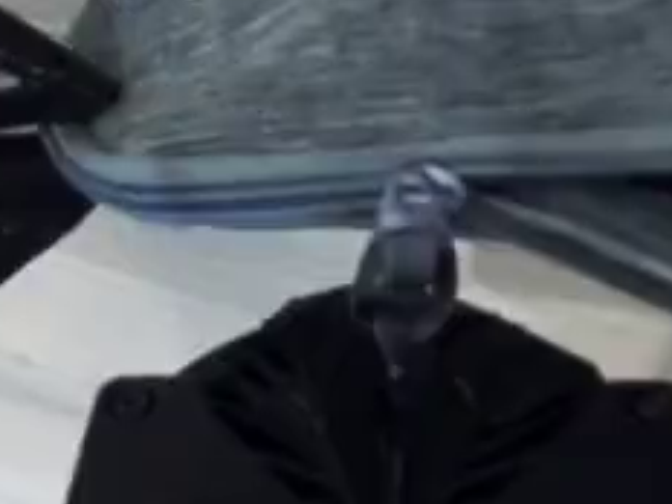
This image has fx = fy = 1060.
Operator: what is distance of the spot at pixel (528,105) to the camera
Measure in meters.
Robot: 0.169 m
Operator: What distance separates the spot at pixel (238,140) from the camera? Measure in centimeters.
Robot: 18.3 cm
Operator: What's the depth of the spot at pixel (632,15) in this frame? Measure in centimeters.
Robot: 16.6 cm
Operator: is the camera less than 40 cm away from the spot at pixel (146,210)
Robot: yes
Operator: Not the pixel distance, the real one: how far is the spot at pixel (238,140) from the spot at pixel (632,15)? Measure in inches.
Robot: 2.7 in
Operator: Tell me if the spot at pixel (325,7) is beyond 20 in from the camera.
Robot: no
